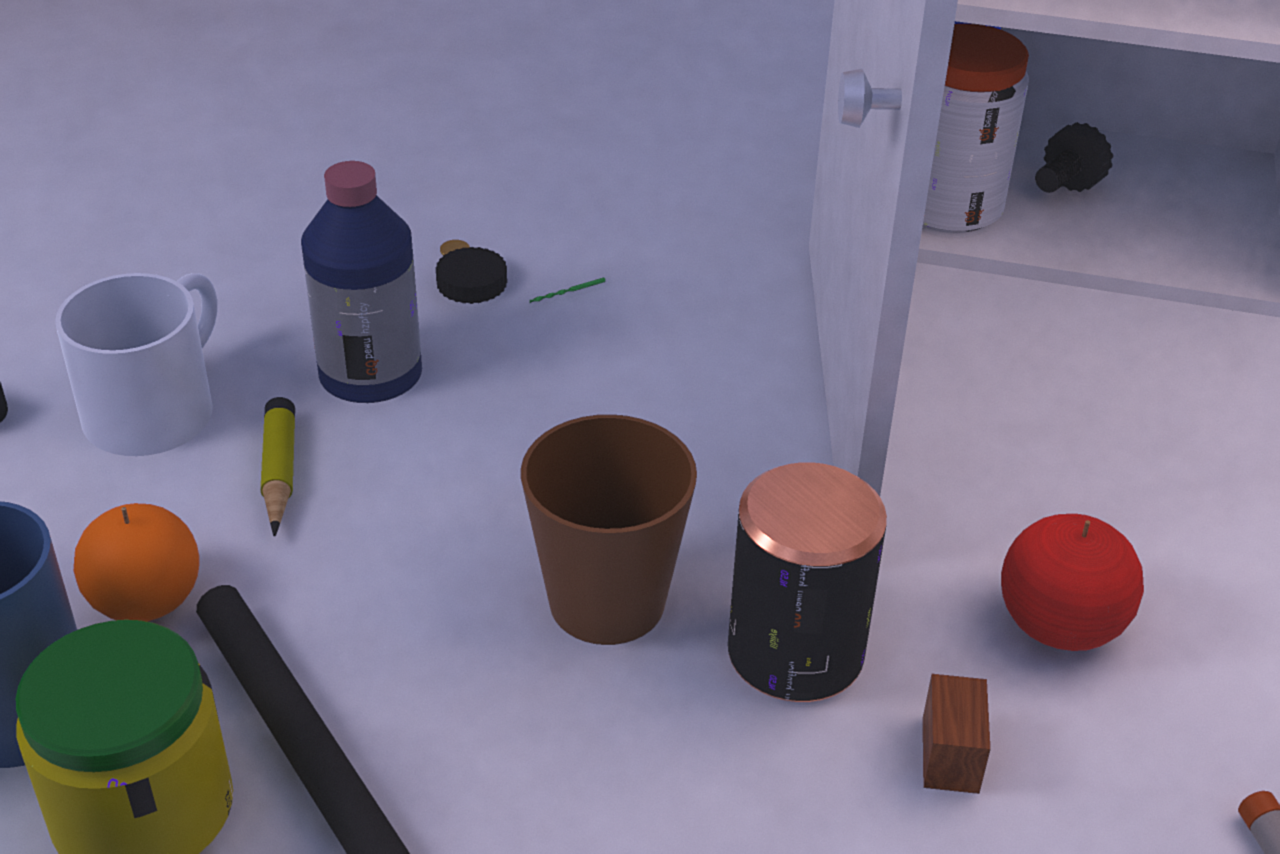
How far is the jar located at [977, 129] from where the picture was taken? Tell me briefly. The camera is 44.9 in from the jar located at [977, 129].
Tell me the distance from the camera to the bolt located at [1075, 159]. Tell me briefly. I'd estimate 48.2 in.
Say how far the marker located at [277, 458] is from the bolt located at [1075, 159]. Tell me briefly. Somewhere around 24.3 in.
